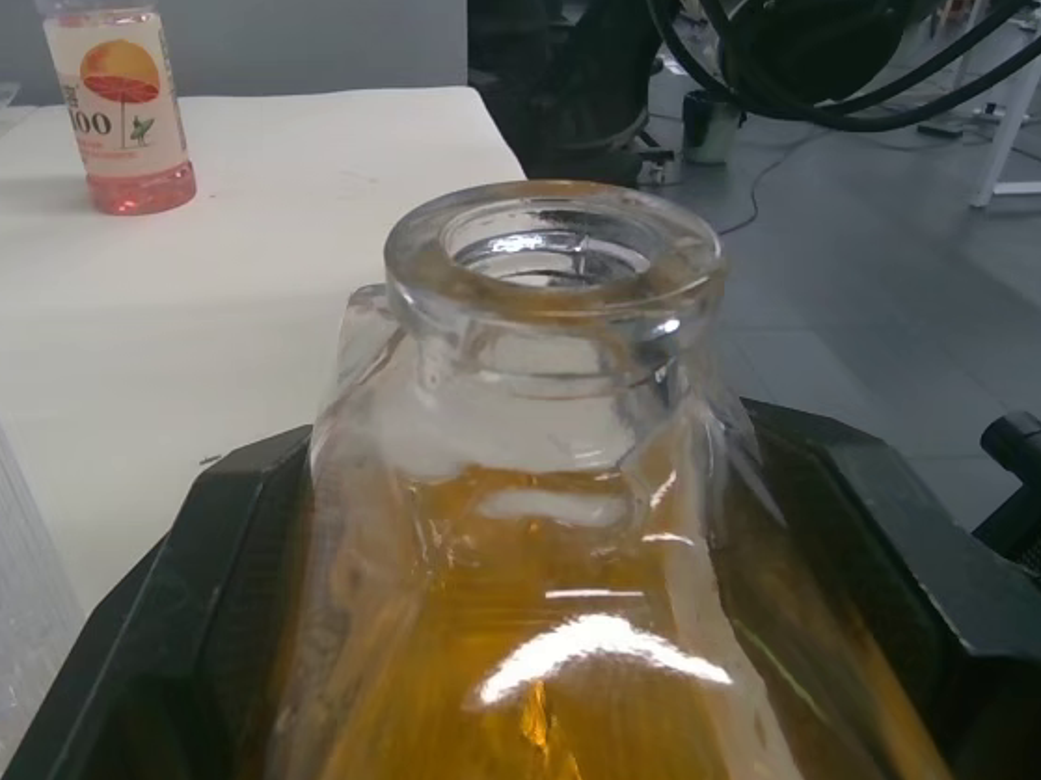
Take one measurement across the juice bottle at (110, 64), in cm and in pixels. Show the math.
Physical size ≈ 5.9 cm
Edge pixels: (58, 76), (166, 53)
Size in the image = √((166 − 58)² + (76 − 53)²) = 110 px
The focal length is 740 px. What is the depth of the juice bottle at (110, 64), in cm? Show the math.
Depth = focal length × physical size / size in the image = 740 × 5.9 / 110 = 39.7 cm
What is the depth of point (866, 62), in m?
0.28
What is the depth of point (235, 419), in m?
0.27
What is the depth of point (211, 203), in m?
0.45
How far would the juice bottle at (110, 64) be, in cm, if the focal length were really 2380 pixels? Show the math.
Depth = focal length × physical size / size in the image = 2380 × 5.9 / 110 = 127.7 cm
